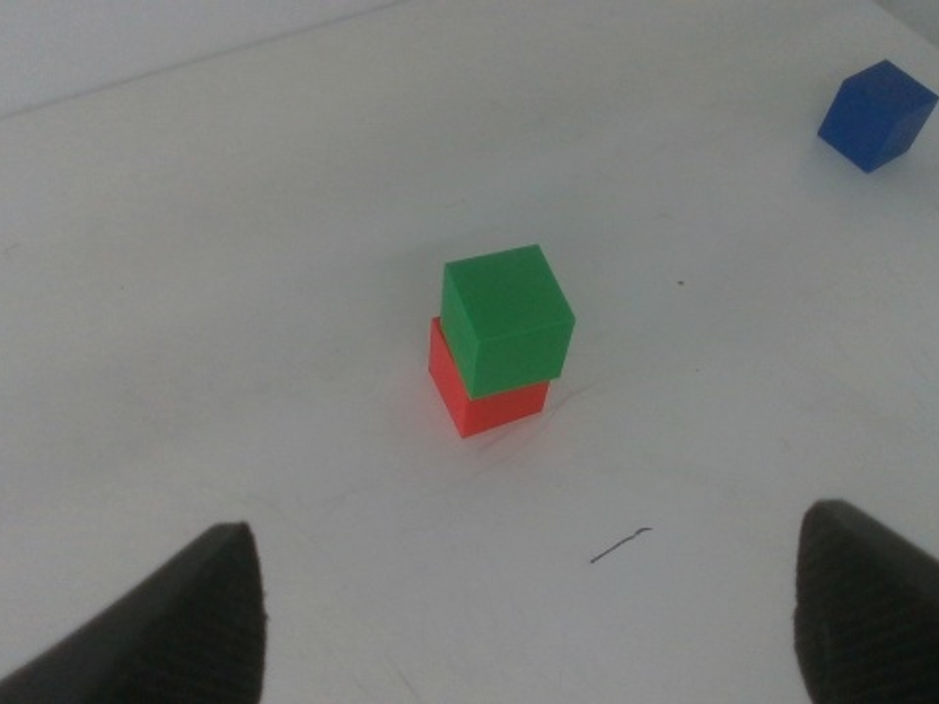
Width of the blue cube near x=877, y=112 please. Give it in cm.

about 6.6 centimetres

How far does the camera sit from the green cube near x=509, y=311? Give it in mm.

about 425 millimetres

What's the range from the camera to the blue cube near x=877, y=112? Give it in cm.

about 63.1 centimetres

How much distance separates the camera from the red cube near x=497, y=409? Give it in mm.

about 487 millimetres

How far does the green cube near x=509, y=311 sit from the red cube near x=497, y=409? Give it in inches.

about 3.2 inches

